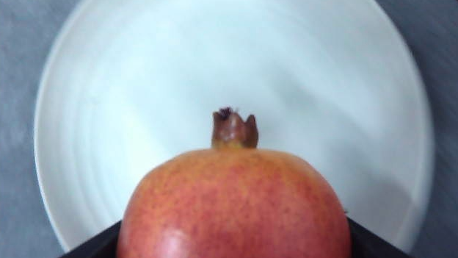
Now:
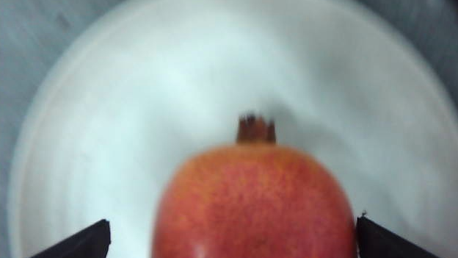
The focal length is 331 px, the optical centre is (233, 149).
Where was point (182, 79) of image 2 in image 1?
[168, 29]
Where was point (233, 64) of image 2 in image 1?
[210, 14]
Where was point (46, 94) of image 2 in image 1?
[57, 51]
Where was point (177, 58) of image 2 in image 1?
[164, 12]
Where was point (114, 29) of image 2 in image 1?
out of view
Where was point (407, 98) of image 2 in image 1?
[358, 31]
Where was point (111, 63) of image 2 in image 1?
[109, 21]
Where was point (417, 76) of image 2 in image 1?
[366, 13]
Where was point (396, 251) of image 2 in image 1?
on the gripper
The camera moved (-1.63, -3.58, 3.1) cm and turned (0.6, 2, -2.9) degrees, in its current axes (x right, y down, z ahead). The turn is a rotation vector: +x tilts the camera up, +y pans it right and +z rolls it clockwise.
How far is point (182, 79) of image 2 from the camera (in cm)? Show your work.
Match in image 1: (168, 29)
Lens distortion: small
Corrected for the turn = (168, 29) rotated by (-0.6, -2, 2.9) degrees = (162, 29)
Shift in y = 29 - 79 = -50 px
Pixels from centre = 29 - 149 = -120 px
Depth = (focal length * move down - pixels from centre * move ahead) / shift = (331 * (-3.58) - (-120) * 3.1) / (-50) = (-1184.98 - (-372)) / (-50) = -812.98 / (-50) = 16.3 cm
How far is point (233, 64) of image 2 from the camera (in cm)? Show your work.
Match in image 1: (210, 14)
Lens distortion: small
Corrected for the turn = (210, 14) rotated by (-0.6, -2, 2.9) degrees = (205, 16)
Shift in y = 16 - 64 = -48 px
Pixels from centre = 16 - 149 = -133 px
Depth = (focal length * move down - pixels from centre * move ahead) / shift = (331 * (-3.58) - (-133) * 3.1) / (-48) = (-1184.98 - (-412.3)) / (-48) = -772.68 / (-48) = 16.1 cm
